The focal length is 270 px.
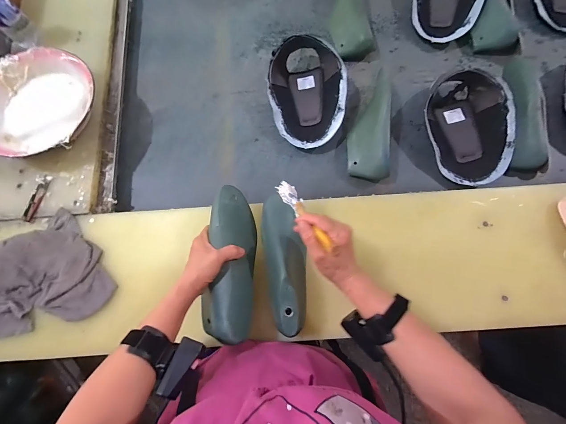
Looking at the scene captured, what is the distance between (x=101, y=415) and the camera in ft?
0.954

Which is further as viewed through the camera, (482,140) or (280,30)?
(280,30)

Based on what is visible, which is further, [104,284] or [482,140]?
[482,140]

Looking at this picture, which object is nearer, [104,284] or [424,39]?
[104,284]

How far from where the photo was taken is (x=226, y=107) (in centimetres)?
66.2

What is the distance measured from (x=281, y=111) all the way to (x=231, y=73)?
0.180 metres

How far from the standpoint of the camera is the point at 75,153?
0.578 metres

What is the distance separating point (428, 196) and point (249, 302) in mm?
399

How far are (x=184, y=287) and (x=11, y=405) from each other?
1.861 feet

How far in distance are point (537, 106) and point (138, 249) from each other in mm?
839

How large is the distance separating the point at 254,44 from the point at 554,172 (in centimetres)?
74.9

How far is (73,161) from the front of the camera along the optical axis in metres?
0.578

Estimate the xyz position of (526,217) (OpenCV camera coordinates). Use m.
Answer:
(0.472, 0.011, 0.525)

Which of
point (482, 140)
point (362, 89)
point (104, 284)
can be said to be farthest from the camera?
point (362, 89)

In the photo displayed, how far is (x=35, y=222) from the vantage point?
21.93 inches

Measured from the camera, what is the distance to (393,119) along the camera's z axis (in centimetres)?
62.9

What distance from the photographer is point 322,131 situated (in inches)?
23.98

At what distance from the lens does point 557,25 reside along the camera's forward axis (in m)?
0.616

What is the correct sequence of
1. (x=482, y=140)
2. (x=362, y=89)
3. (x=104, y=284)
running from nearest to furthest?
(x=104, y=284)
(x=482, y=140)
(x=362, y=89)

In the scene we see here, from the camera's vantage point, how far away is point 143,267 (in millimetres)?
542

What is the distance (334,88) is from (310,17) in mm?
270

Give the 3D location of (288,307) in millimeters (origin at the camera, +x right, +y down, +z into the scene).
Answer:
(8, 149, 424)

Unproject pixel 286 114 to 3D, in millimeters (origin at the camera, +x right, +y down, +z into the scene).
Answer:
(9, -230, 640)
